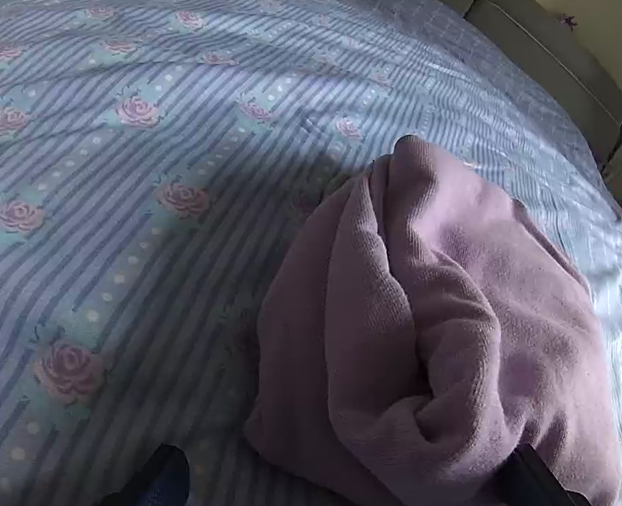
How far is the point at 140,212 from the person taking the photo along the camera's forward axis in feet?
0.506

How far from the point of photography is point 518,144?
1.780 ft

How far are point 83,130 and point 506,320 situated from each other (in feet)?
0.644

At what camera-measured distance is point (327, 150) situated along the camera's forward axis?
241mm

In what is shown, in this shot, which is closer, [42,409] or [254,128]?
[42,409]

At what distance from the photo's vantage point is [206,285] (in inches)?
5.84

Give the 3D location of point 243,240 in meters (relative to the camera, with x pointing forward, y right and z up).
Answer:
(0.170, -0.027, 0.006)

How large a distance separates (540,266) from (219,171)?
6.35 inches

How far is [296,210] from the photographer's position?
19.6 centimetres

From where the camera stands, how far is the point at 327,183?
222 millimetres

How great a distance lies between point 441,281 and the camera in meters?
0.124

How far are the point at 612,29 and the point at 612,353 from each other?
2.091 m

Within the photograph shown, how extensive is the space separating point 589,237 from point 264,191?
0.432 meters

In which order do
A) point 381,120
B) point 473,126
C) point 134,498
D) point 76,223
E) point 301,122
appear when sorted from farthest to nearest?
point 473,126
point 381,120
point 301,122
point 76,223
point 134,498

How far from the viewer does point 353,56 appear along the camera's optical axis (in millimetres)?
394

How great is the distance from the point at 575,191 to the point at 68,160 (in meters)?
0.724

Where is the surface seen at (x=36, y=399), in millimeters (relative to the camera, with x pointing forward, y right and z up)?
(95, -79, -37)

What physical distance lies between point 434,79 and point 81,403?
52.4 centimetres

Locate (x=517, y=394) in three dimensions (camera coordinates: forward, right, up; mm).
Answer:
(113, 64, -42)

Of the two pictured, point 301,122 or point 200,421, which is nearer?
point 200,421

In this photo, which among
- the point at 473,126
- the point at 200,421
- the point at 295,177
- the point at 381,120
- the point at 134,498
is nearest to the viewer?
the point at 134,498

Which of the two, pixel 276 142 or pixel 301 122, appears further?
pixel 301 122

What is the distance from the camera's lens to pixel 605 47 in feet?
5.034
